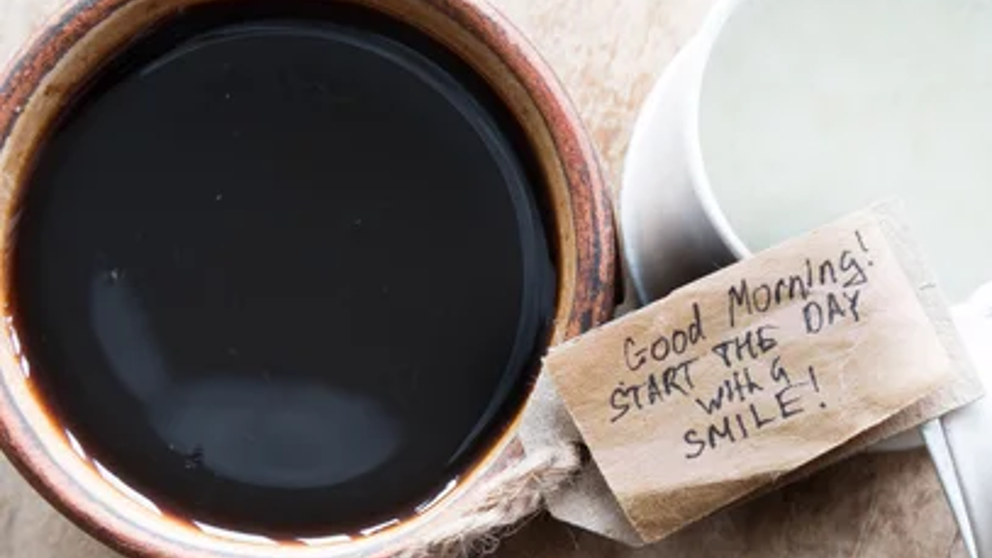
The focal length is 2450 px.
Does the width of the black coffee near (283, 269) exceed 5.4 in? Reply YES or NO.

NO

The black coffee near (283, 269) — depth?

About 38.6 cm from the camera.

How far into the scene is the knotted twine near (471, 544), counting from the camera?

36.4 cm, roughly.

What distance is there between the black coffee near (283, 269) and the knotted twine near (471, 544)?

5.7 cm or so.

